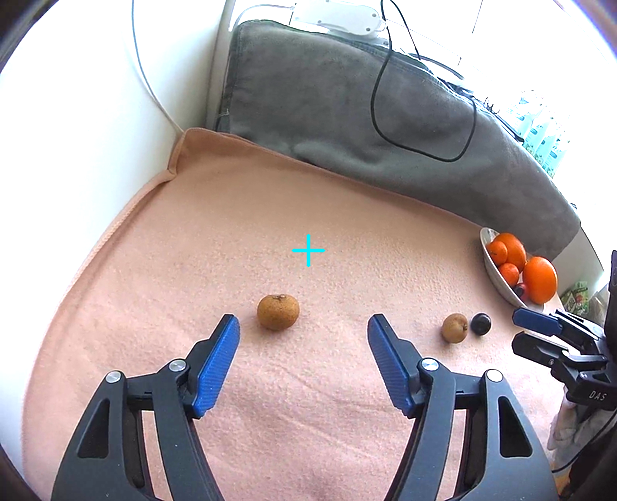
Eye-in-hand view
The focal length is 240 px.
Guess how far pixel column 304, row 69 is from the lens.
8.8 inches.

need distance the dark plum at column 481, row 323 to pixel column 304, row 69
13.9 inches.

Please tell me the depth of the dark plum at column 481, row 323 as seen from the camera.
7.5 inches.

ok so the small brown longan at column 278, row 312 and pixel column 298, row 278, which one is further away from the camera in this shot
Pixel column 298, row 278.

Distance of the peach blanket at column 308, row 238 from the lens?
8.9 inches.

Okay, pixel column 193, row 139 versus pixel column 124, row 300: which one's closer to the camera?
Pixel column 124, row 300.

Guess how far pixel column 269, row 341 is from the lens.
5.9 inches.

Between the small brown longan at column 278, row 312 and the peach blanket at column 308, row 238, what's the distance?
3.8 inches.

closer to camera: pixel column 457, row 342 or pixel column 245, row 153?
Pixel column 457, row 342.

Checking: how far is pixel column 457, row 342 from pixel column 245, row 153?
12.4 inches.

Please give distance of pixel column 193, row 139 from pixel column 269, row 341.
9.5 inches.

